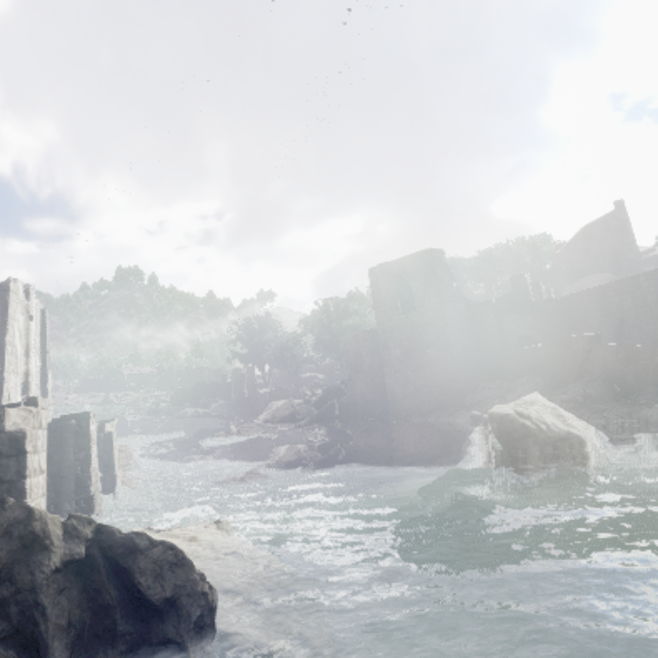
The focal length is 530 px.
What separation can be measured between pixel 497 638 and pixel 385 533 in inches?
333

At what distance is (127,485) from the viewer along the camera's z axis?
93.0 ft

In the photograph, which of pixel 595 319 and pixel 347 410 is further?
pixel 347 410

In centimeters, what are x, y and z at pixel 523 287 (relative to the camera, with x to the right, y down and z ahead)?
(1648, -366, 4437)

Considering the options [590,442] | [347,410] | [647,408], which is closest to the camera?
[590,442]

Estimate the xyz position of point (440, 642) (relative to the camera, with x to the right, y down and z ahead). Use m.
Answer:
(1.93, 5.27, 9.82)

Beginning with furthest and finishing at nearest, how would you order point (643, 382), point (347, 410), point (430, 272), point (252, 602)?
point (347, 410), point (430, 272), point (643, 382), point (252, 602)

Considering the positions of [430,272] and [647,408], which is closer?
[647,408]

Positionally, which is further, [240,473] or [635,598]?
[240,473]

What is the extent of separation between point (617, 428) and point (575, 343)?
7.51m

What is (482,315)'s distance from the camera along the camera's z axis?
39.6 metres

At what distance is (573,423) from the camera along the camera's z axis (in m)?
22.1

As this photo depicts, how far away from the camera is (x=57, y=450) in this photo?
20.9 metres

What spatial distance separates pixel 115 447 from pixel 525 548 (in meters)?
23.0

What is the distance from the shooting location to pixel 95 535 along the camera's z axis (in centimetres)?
835

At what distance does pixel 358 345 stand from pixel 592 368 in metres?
18.9

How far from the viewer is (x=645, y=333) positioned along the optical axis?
120 ft

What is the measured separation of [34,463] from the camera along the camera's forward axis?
490 inches

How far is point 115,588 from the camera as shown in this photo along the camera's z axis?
808cm

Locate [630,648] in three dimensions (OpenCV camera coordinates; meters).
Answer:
(4.99, 5.19, 9.39)

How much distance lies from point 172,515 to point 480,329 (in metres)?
26.6

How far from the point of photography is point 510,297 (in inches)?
1781

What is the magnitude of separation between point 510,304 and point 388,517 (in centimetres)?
2983
